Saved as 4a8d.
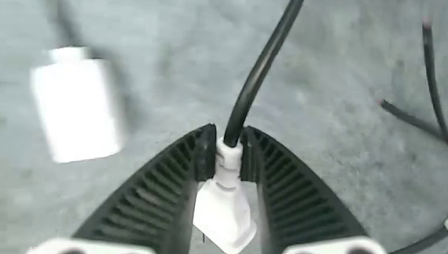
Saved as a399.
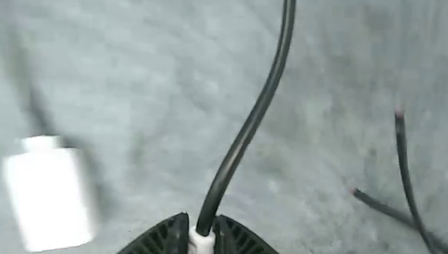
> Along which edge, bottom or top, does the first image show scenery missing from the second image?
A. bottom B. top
A
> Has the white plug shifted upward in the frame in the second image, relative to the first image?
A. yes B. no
B
